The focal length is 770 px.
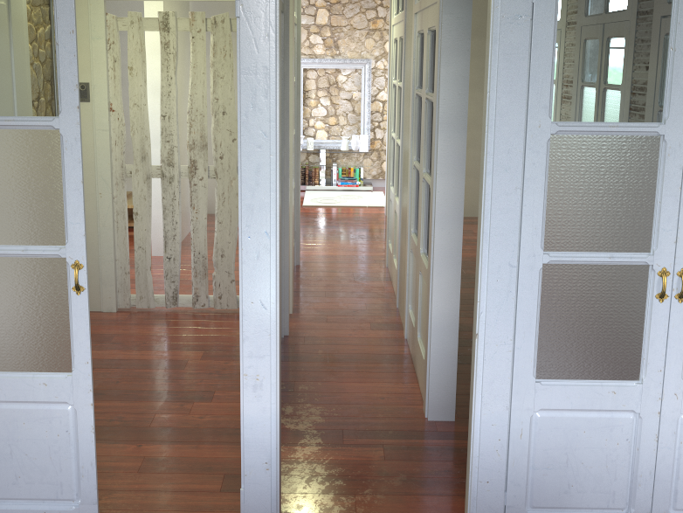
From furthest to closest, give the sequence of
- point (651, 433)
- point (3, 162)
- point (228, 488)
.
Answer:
point (228, 488) > point (651, 433) > point (3, 162)

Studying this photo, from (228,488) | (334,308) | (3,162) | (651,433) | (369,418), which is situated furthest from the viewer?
(334,308)

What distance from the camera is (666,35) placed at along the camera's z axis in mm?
2425

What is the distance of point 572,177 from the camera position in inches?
99.8

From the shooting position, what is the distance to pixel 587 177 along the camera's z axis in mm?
2537

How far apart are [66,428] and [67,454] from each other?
0.10 metres

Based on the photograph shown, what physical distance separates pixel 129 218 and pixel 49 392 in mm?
5952

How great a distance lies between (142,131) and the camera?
5.29 meters

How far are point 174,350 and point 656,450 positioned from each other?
9.86 ft

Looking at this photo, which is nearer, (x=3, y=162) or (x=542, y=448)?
(x=3, y=162)

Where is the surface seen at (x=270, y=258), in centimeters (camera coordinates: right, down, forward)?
(-24, 1, 257)

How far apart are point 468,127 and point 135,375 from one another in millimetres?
5501

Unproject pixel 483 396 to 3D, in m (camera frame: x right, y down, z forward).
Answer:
(0.48, 0.47, 2.70)

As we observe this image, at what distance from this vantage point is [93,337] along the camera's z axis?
5.07 metres

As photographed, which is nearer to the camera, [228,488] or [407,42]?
[228,488]

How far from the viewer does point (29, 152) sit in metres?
2.49

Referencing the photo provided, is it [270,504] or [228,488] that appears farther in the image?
[228,488]

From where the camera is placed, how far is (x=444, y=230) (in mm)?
3779

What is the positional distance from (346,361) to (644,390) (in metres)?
2.30

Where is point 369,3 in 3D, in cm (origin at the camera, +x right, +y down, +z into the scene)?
(38, -346, 1039)

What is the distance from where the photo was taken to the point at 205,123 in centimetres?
528

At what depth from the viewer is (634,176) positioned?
2538mm

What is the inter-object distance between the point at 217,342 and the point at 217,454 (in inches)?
57.1
